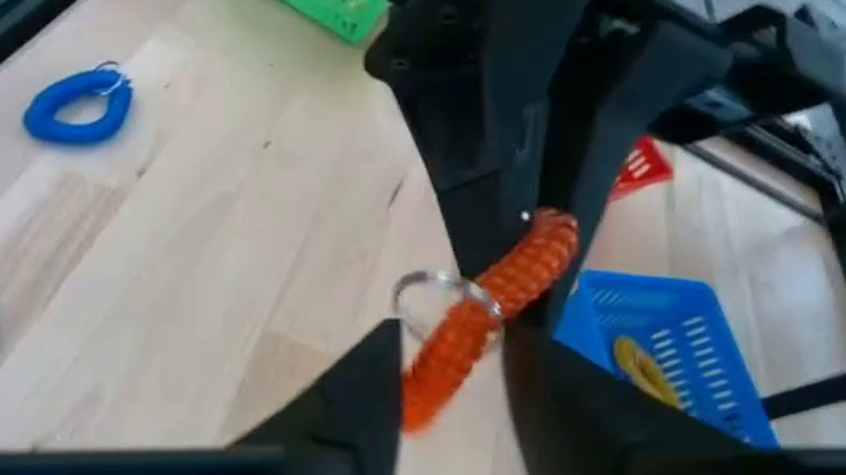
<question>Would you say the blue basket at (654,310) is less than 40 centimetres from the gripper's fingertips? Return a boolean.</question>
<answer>true</answer>
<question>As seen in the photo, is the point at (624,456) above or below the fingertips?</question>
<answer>below</answer>
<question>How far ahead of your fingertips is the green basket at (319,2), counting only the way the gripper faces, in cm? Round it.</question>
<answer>33 centimetres</answer>
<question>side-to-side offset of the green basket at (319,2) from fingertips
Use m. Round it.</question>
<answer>left: 0.08 metres</answer>
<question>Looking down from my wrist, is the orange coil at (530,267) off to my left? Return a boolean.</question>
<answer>false</answer>
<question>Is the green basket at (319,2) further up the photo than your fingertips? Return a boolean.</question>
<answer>true</answer>
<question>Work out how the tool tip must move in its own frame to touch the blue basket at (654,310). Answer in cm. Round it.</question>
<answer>right: 16 centimetres, down: 10 centimetres, forward: 22 centimetres</answer>
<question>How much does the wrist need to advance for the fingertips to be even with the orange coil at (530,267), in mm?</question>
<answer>6 millimetres</answer>
